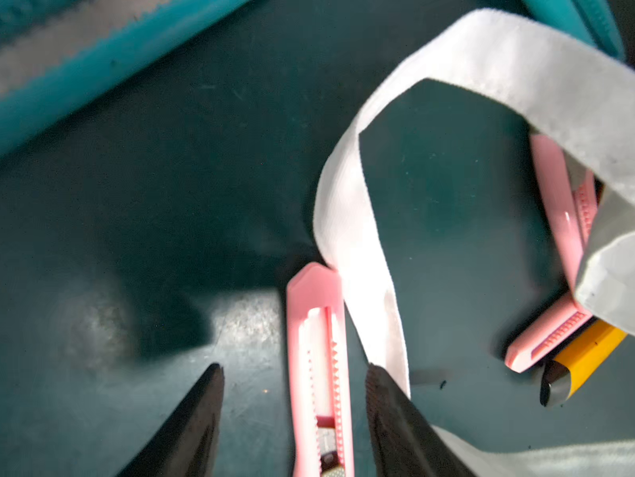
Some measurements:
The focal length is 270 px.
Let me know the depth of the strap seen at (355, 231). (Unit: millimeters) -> 115 millimeters.
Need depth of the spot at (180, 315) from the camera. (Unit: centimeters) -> 10 centimeters.
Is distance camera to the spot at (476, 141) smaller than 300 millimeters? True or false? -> True.
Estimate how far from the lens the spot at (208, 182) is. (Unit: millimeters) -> 91 millimeters.
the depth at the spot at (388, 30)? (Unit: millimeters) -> 105 millimeters.
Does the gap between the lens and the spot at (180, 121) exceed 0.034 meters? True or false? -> True.
